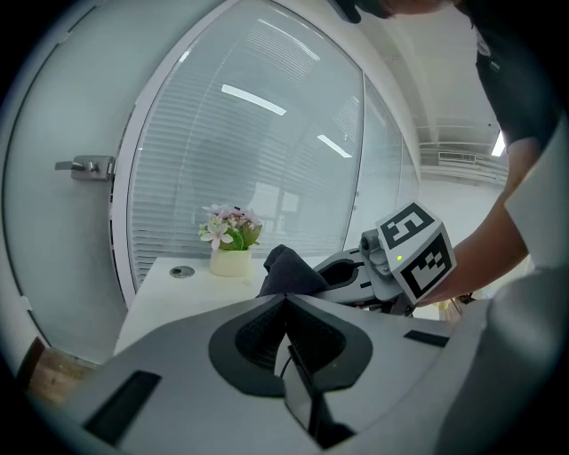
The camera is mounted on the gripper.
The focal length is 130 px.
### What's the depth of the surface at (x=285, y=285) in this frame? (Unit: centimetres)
14 centimeters

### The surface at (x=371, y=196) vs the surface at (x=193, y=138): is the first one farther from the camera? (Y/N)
Y

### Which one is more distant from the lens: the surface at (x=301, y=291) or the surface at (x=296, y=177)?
The surface at (x=296, y=177)

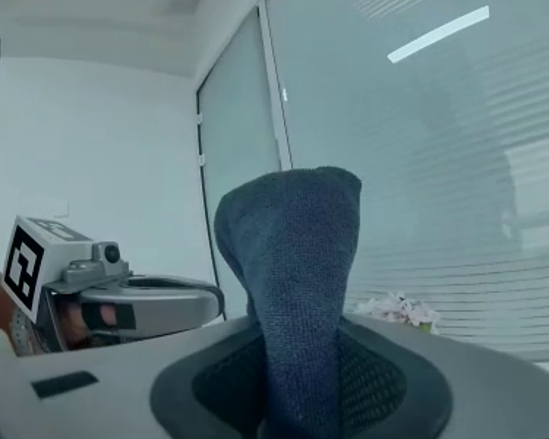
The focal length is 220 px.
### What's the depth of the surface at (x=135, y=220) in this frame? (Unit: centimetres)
130 centimeters

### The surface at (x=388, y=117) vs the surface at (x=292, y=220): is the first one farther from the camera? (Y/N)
Y

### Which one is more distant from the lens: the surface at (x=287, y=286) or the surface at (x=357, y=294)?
The surface at (x=357, y=294)

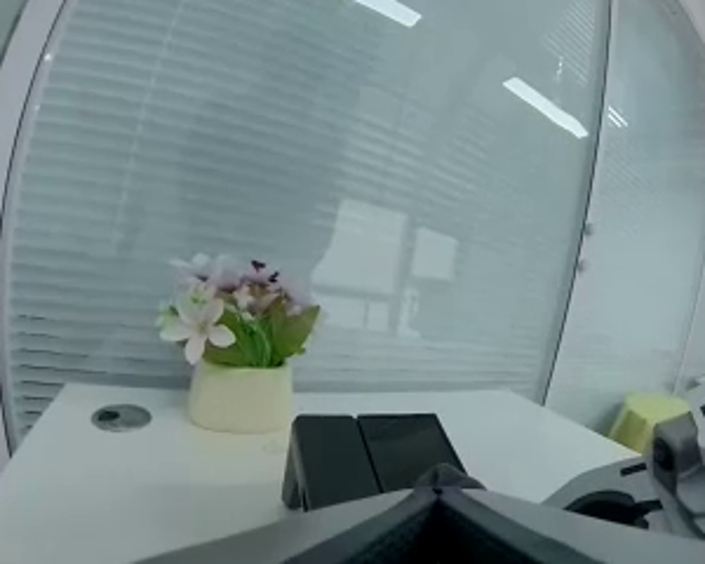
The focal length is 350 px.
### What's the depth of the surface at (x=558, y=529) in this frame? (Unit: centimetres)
6 centimeters

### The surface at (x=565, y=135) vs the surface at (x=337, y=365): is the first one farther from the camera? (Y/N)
Y

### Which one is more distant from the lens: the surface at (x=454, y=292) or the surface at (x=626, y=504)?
The surface at (x=454, y=292)

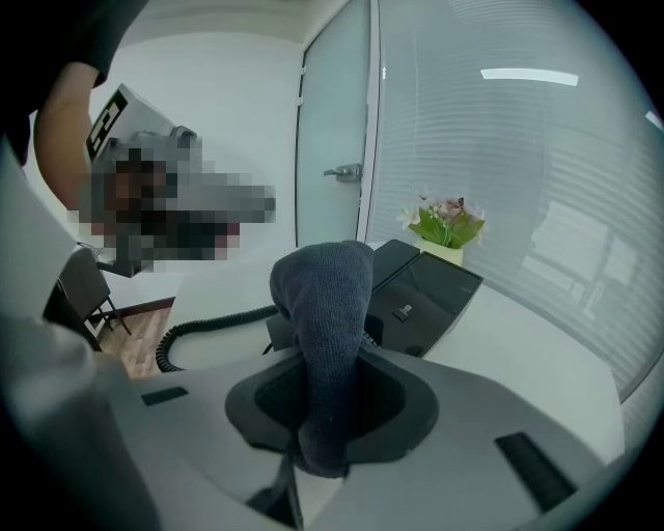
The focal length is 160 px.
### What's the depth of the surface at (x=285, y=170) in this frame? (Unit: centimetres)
119 centimeters

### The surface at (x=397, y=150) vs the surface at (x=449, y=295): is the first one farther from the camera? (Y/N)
Y

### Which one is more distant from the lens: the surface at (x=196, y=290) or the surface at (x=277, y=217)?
The surface at (x=277, y=217)

